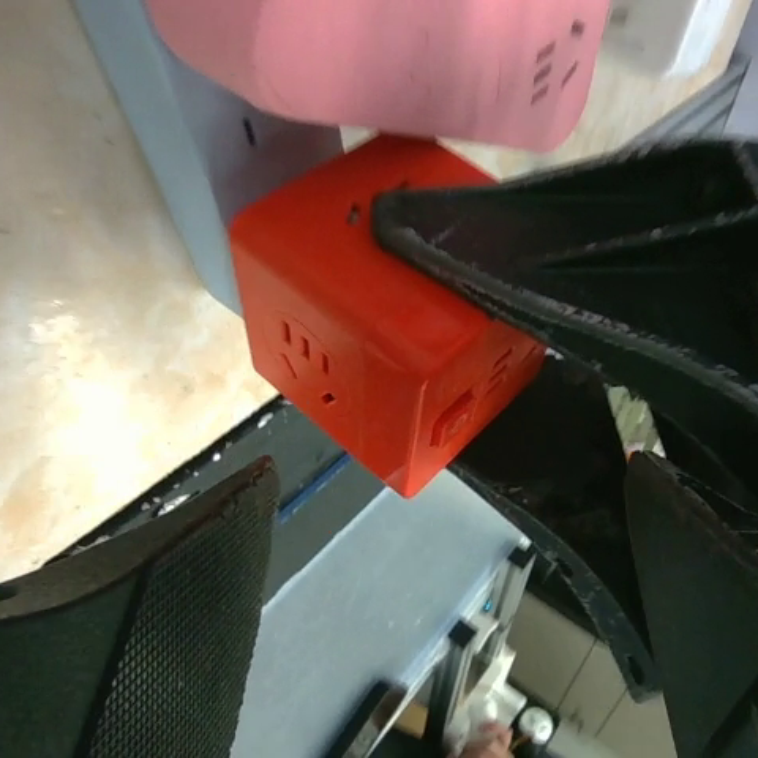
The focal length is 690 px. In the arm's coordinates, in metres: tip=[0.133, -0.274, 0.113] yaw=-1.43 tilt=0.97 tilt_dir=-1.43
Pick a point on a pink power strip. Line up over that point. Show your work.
Pink power strip: pixel (466, 70)
Going straight down, the gripper lands at: (311, 382)
Gap right in the picture ≈ 0.055 m
Gap up in the picture ≈ 0.056 m
Picture right, in the arm's axes = (cos(yaw), sin(yaw)) = (cos(-1.43), sin(-1.43)) = (0.140, -0.990)
Picture up, in the arm's axes = (-sin(yaw), cos(yaw)) = (0.990, 0.140)
Move = gap right × picture right + gap up × picture up = 0.055 × (0.140, -0.990) + 0.056 × (0.990, 0.140) = (0.063, -0.047) m
Goal = tip + move = (0.133, -0.274) + (0.063, -0.047) = (0.196, -0.321) m
Length of the move = √(0.063² + (-0.047)²) = 0.079 m
Lined up to begin with (within 0.02 m)? 0.079 ≥ 0.02, so no
